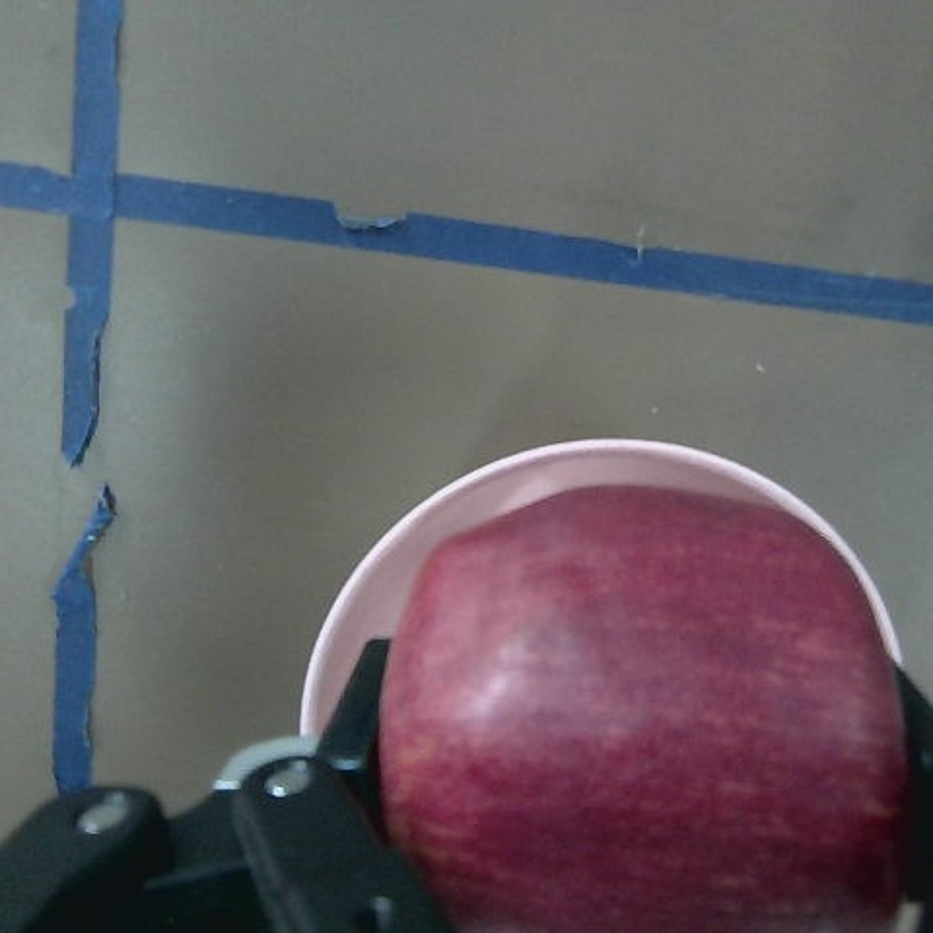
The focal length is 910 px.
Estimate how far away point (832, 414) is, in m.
0.226
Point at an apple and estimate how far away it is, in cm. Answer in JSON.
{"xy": [642, 720], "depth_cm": 11.2}
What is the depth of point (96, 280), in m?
0.208
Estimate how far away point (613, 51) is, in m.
0.206
